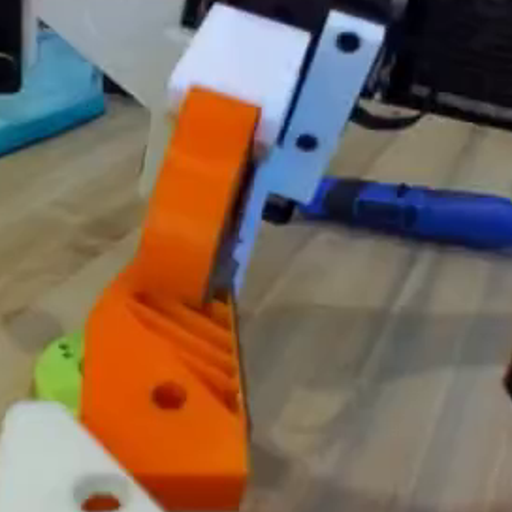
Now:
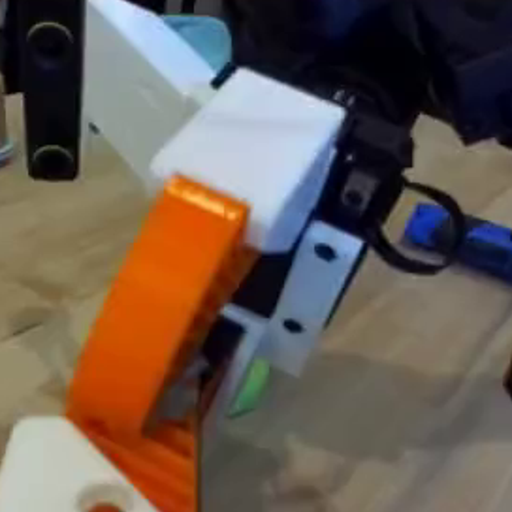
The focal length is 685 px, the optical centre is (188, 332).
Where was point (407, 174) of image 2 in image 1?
hidden
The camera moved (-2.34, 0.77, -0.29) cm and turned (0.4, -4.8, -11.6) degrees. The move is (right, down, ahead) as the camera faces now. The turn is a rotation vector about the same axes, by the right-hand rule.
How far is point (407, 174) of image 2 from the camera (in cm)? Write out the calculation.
Same point in image 1: hidden, so can't triangulate
Depth ≈ 75.9 cm
